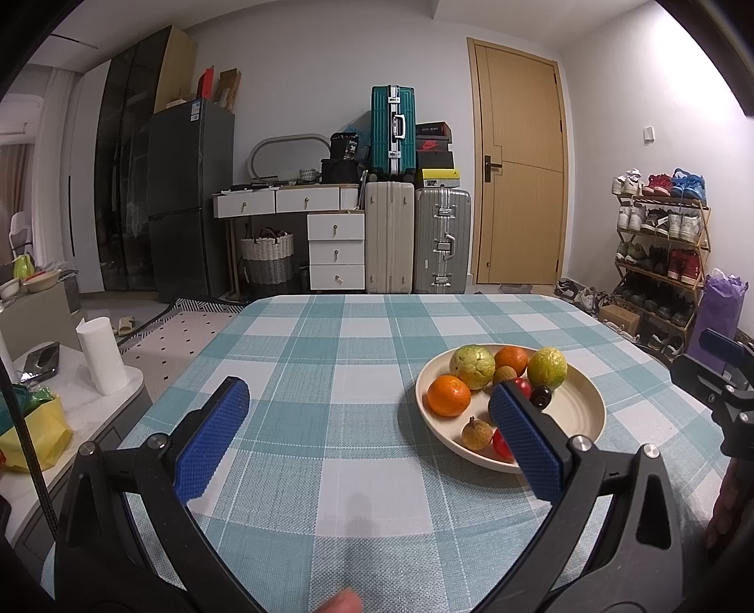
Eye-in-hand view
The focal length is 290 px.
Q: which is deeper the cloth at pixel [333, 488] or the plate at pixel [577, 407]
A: the plate
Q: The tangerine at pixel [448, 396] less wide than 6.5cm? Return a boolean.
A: true
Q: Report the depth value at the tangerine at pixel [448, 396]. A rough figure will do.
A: 27cm
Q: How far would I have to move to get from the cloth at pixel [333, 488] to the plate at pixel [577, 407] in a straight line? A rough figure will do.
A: 28cm
